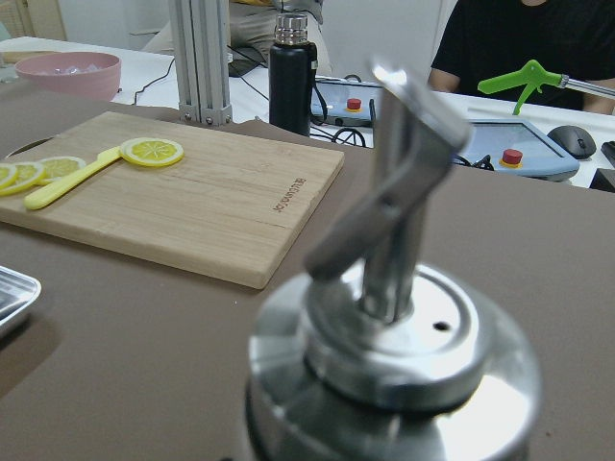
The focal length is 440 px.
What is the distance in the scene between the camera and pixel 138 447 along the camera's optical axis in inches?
9.03

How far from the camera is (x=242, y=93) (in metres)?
1.089

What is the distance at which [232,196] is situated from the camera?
0.418 m

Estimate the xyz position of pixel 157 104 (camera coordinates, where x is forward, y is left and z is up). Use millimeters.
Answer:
(1003, 342, 282)

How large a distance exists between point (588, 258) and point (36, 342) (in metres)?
0.432

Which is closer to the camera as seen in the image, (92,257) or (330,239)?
(330,239)

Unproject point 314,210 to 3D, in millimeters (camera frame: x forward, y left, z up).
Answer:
(433, -6, 18)

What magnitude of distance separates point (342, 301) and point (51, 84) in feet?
2.850

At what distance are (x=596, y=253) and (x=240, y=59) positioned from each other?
1175mm

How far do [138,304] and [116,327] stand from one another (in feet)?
0.078

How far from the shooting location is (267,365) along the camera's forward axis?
0.159m

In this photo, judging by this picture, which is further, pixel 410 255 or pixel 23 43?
pixel 23 43

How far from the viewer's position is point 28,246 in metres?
0.367

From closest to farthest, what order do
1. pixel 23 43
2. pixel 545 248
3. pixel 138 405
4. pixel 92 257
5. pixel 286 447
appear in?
pixel 286 447 < pixel 138 405 < pixel 92 257 < pixel 545 248 < pixel 23 43

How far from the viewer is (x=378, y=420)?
141mm

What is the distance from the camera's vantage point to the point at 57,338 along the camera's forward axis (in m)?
0.287

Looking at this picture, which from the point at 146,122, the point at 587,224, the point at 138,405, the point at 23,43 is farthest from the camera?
the point at 23,43

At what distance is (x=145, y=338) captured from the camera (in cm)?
29.0

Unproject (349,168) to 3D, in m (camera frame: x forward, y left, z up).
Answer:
(0.512, -0.047, 0.070)

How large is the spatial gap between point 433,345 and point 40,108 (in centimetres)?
68.4

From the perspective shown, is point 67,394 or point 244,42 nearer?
point 67,394

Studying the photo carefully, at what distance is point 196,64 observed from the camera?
565 mm

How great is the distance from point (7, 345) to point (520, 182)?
49.8 centimetres
